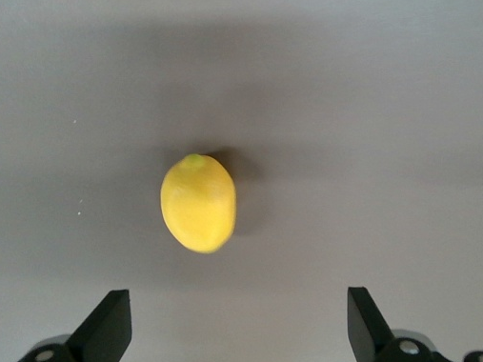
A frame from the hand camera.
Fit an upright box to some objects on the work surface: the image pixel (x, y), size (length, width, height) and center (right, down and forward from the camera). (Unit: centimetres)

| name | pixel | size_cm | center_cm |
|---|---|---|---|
| yellow lemon | [197, 194] | [8.1, 6.0, 5.0] | [-3.4, 1.5, 33.3] |

